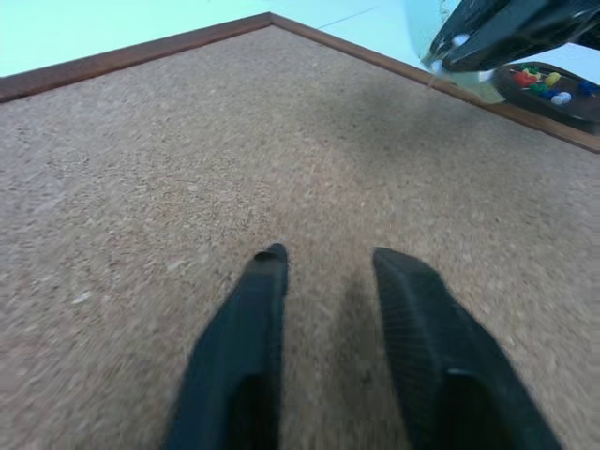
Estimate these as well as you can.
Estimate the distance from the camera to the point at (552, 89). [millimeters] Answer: 281 millimetres
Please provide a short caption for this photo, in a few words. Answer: Gripper above a speckled brown board
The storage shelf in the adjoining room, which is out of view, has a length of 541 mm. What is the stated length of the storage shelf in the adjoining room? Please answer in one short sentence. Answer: The stated length of the storage shelf is 541 mm.
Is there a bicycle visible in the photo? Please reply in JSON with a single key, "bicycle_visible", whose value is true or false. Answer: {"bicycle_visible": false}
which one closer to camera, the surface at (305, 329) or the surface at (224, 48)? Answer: the surface at (305, 329)
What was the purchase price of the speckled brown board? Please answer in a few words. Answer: The photo cannot tell.
